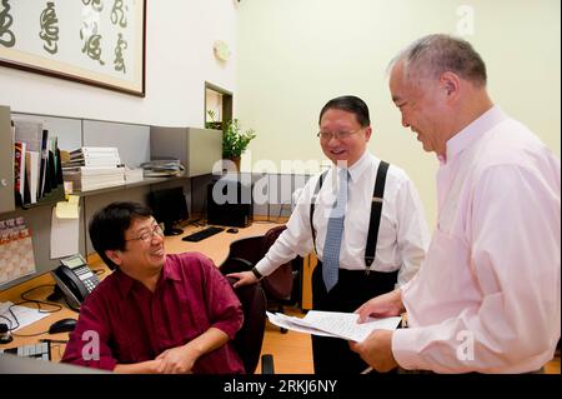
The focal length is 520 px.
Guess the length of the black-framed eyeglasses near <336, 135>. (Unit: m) 0.17 m.
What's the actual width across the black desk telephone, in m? 0.21 m.
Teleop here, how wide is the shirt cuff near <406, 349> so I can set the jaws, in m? 0.06 m.
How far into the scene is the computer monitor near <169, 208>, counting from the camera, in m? 3.20 m.
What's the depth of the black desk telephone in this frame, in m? 2.01 m.
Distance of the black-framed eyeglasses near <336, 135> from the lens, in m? 1.88 m.
